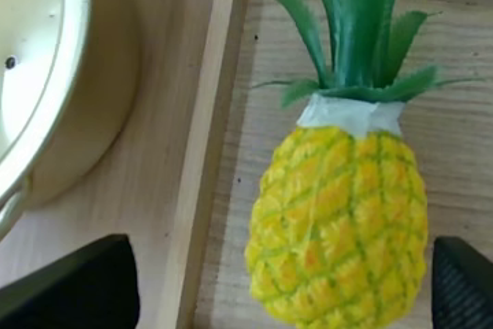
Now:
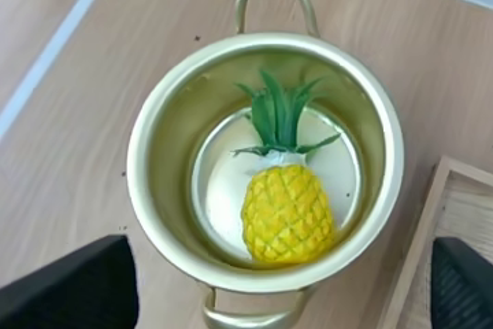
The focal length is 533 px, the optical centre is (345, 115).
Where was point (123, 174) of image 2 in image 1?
out of view
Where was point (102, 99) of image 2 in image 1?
out of view
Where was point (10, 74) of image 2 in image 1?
out of view
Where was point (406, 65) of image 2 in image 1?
out of view
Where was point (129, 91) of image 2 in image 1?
out of view
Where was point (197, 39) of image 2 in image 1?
out of view
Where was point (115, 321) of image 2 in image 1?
on the gripper
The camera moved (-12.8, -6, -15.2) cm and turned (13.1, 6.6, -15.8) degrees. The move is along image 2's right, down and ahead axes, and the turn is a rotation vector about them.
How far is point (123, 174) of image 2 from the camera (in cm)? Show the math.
In image 1: out of view, so can't triangulate
Depth: about 38.9 cm
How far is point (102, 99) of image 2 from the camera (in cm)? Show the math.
In image 1: out of view, so can't triangulate
Depth: about 41.1 cm
